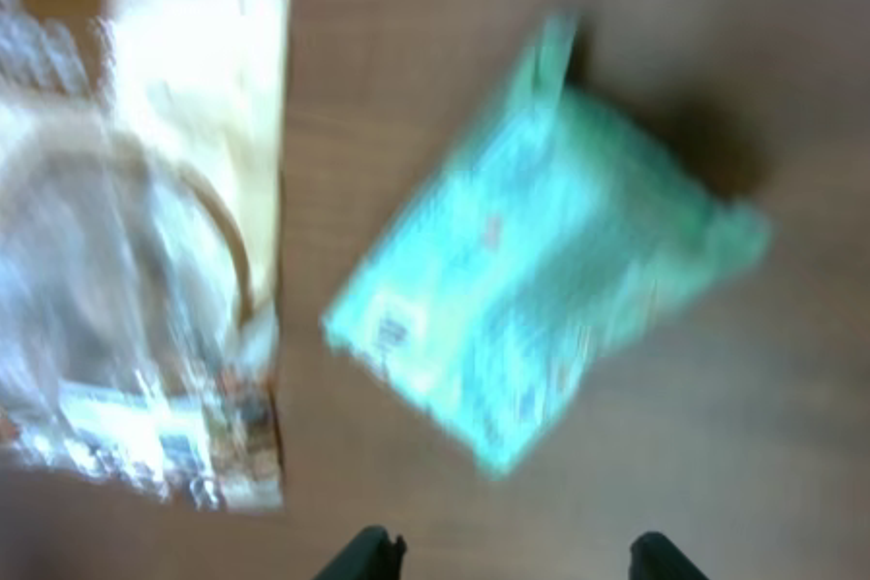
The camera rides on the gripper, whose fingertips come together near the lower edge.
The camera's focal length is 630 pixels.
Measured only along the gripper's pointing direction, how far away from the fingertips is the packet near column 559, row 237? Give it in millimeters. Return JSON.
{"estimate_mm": 79}
